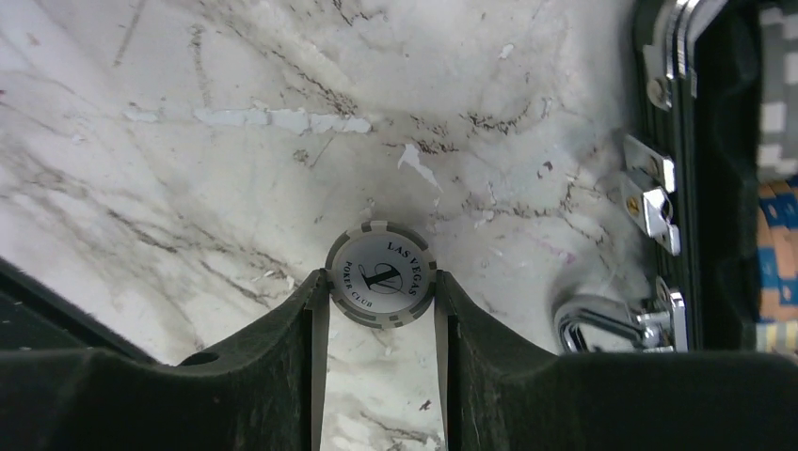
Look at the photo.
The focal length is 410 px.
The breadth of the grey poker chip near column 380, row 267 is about 3.7 cm.
